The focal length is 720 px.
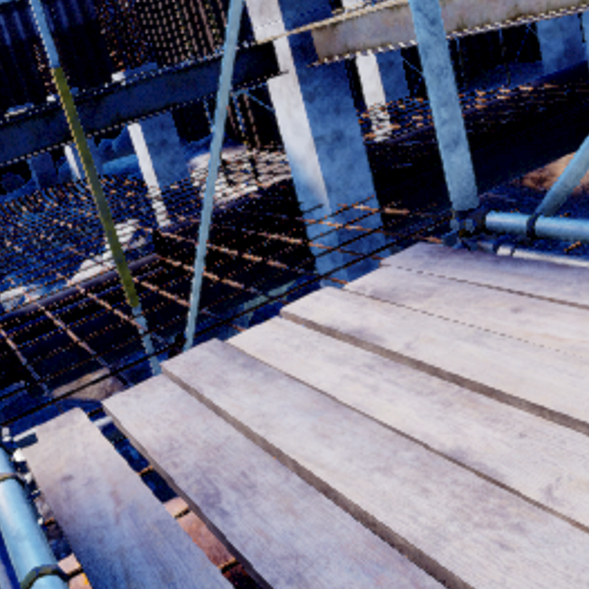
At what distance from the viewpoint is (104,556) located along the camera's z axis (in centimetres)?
121

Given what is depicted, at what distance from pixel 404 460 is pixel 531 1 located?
4747mm

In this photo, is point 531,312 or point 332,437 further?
point 531,312

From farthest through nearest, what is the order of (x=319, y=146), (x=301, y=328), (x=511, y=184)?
(x=511, y=184) > (x=319, y=146) > (x=301, y=328)

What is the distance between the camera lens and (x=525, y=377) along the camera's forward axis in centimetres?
144

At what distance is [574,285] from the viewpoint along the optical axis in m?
1.75

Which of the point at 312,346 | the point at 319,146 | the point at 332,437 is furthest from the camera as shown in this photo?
the point at 319,146

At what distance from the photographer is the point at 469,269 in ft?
6.55

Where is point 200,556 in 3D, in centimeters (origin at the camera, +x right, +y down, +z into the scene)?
(-16, 41, 116)

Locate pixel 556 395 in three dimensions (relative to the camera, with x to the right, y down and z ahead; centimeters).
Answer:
(45, 17, 136)

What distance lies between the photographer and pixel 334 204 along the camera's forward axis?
307 inches

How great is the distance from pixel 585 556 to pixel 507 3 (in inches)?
200

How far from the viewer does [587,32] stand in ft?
33.4

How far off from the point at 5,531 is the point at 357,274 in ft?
23.0

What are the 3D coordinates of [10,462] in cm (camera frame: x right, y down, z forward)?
(-61, 35, 148)

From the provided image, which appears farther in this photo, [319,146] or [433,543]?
[319,146]

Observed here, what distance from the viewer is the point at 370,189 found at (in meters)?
8.01

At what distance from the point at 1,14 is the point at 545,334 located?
77.0ft

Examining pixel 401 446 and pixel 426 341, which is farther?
pixel 426 341

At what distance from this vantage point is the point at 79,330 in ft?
28.6

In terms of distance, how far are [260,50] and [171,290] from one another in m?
3.43

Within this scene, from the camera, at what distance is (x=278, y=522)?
119 cm

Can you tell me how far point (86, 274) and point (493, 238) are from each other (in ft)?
42.2
